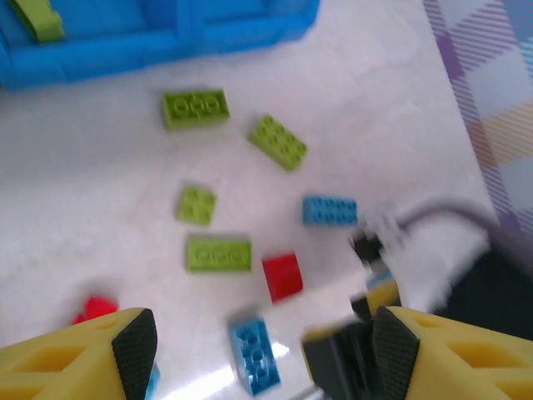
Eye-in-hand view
Give me the longest visible dimension of the lime green lego at (271,137). Answer in inches. Number only.
2.5
I'm curious how wide the studded lime-green lego at (210,254) is. Answer in inches. Number only.
1.3
how long is the studded lime-green lego at (210,254) actually, not in the image
Answer in inches. Number only.
2.5
I want to know how far the light blue brick at (322,210) is from the camera. Answer in inches. Number only.
14.5
What's the actual width across the lime green lego at (271,137), in inches? Number only.
1.4
